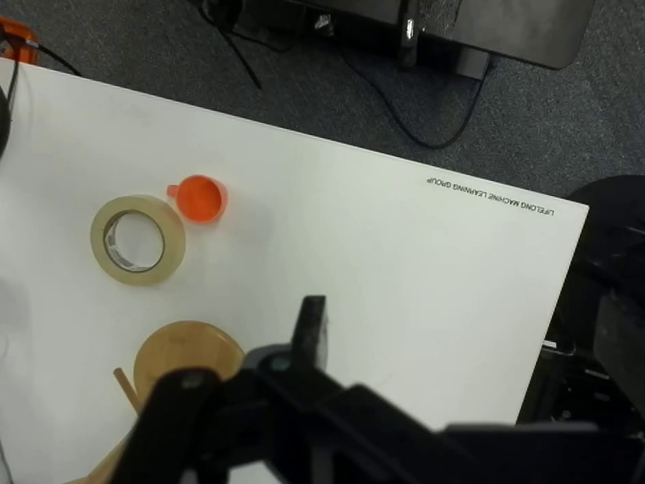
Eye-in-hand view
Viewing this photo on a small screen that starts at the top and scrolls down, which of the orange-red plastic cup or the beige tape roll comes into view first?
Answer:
the orange-red plastic cup
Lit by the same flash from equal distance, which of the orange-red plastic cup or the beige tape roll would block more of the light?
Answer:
the beige tape roll
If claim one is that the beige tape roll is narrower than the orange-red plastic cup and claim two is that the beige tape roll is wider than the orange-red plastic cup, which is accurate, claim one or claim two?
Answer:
claim two
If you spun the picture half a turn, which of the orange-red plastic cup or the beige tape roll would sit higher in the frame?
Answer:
the beige tape roll
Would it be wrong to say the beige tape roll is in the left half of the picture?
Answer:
no
